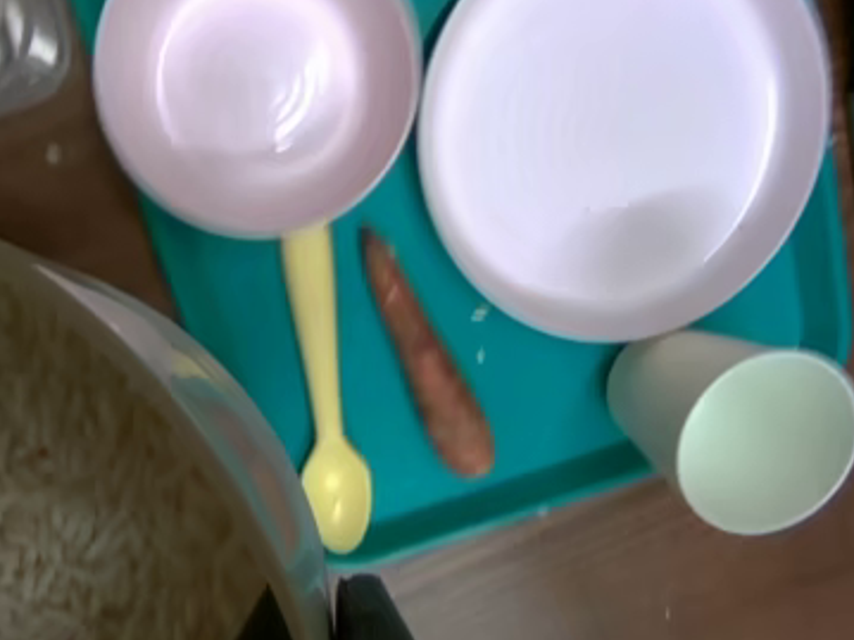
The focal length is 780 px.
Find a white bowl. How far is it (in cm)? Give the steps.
Location: (258, 70)
Edges: (93, 71), (419, 71)
Apparent size = 419 - 93 = 326 px
True size ≈ 12.1 cm
Distance from the camera = focal length · true size / apparent size = 780 · 12.1 / 326 = 29.0 cm
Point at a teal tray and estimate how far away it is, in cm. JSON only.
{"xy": [569, 457], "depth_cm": 38.8}
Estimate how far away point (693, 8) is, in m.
0.338
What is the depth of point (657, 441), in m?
0.324
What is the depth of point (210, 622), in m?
0.113
